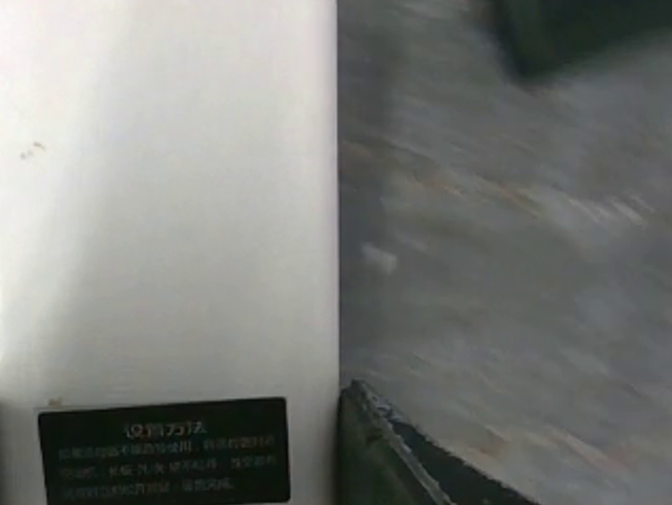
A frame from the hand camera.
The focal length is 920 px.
spatial distance the spot at pixel [113, 100] to the spot at pixel [213, 425] (inches): 2
the spot at pixel [617, 20] z distance from camera (inches): 6
range to the spot at pixel [56, 283] (inches): 5
